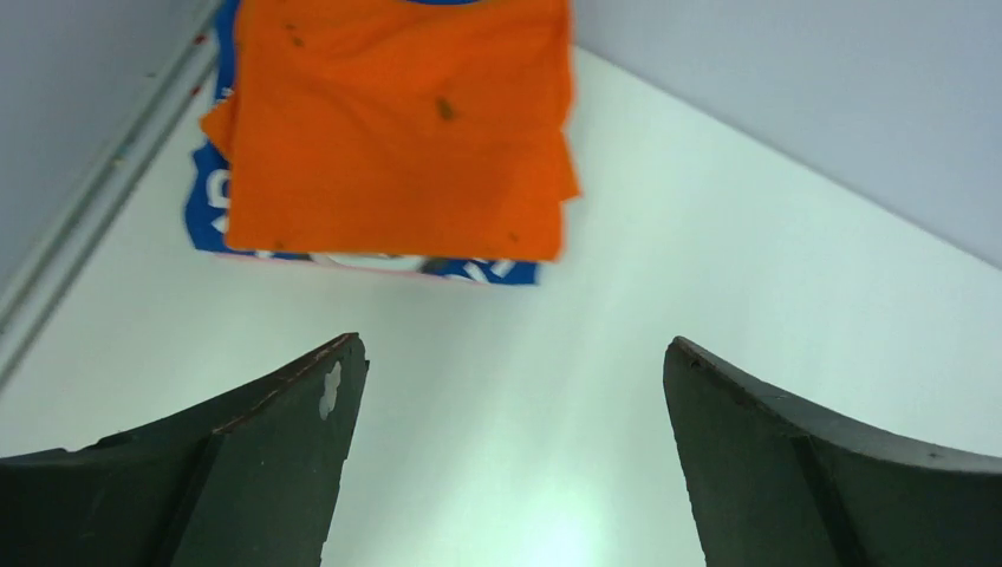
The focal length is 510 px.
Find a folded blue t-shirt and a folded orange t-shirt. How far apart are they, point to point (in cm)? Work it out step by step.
Folded blue t-shirt: pixel (207, 201), depth ≈ 33.3 cm
Folded orange t-shirt: pixel (395, 131), depth ≈ 35.8 cm
Difference across the image ≈ 13.0 cm
Depth difference = 35.8 - 33.3 = 2.5 cm
Straight-line distance = sqrt(difference across the image^2 + depth difference^2) = sqrt(13.0^2 + 2.5^2) = 13.2 cm
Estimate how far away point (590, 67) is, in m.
0.48
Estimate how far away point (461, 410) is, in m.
0.39
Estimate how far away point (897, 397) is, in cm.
48.0
